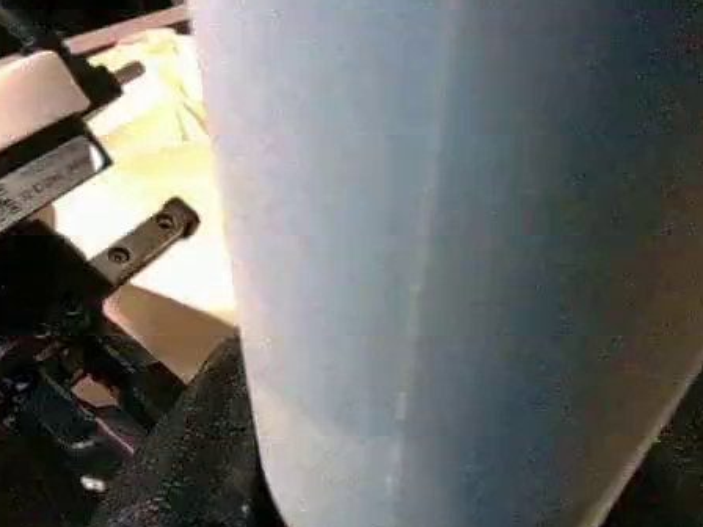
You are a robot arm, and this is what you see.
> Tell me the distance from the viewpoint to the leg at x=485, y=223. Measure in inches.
It's 1.7 in away.
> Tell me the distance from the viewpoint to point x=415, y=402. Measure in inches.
It's 2.1 in away.
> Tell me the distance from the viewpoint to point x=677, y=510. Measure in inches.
It's 2.8 in away.
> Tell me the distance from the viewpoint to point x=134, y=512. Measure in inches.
It's 2.7 in away.
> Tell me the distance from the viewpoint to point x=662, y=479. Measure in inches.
It's 2.9 in away.
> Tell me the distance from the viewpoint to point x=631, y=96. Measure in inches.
It's 1.5 in away.
